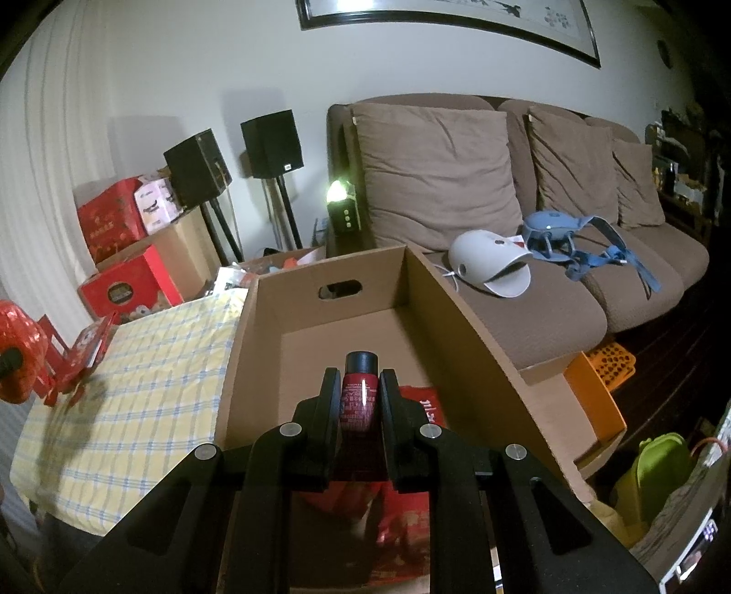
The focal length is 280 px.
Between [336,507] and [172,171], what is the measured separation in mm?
972

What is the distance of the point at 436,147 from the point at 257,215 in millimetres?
784

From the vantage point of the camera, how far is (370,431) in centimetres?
9.9

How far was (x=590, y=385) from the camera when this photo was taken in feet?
1.590

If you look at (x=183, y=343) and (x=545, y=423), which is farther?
(x=183, y=343)

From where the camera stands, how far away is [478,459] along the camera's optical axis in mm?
67

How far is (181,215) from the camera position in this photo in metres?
0.774

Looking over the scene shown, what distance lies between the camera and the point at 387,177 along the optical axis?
2.567 feet

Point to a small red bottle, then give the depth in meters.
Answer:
(360,398), 0.107 meters

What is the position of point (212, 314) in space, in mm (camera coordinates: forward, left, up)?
(401, 229, -17)

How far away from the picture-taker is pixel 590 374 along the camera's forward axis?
19.16 inches

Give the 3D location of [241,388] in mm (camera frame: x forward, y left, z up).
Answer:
(246, 112, -82)

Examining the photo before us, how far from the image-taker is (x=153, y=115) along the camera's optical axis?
76.3cm

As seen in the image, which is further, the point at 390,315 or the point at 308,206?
the point at 308,206

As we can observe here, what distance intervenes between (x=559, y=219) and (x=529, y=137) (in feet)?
1.388

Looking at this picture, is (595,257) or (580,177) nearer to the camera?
(595,257)

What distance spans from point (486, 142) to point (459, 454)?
3.316ft

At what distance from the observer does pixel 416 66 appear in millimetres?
835
